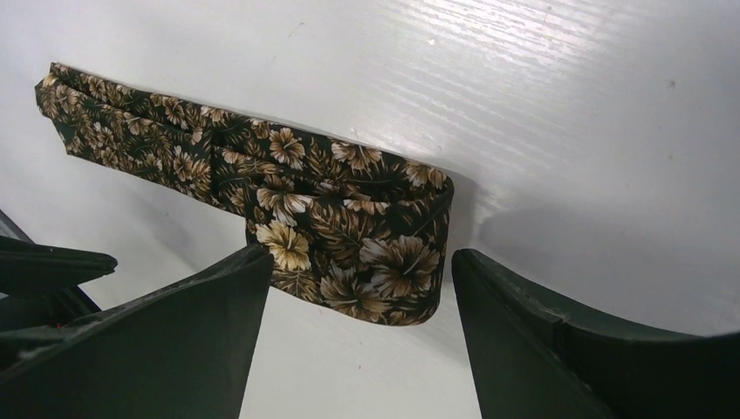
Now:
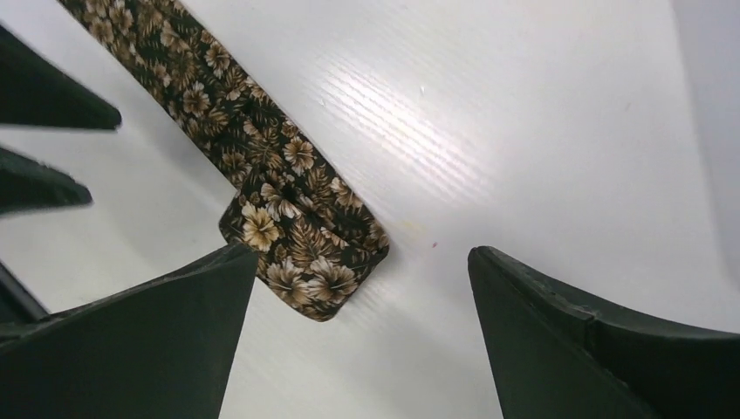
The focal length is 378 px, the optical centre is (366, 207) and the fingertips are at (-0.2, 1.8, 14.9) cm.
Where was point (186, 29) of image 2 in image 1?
[141, 106]
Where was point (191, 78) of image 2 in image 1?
[170, 146]
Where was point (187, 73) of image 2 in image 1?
[165, 145]
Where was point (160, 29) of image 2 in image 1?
[125, 123]
